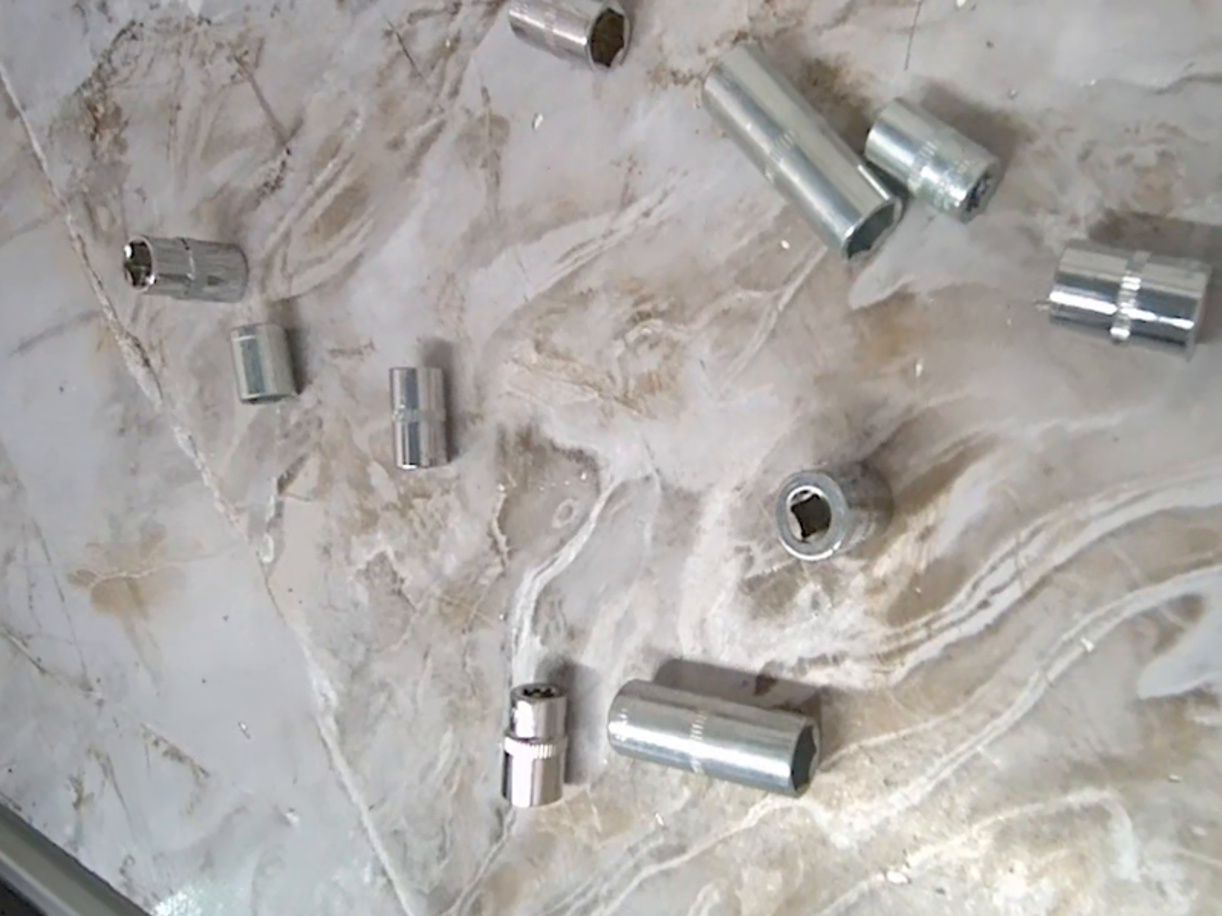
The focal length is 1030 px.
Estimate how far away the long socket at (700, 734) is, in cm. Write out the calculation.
Actual size ≈ 4.9 cm
Edges: (610, 714), (814, 759)
Size in the image = √((814 - 610)² + (759 - 714)²) = 209 px
Distance from the camera = focal length × actual size / size in the image = 1030 × 4.9 / 209 = 24.1 cm
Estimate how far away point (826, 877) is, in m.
0.23
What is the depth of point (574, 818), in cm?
26.6
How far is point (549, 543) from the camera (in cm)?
26.4
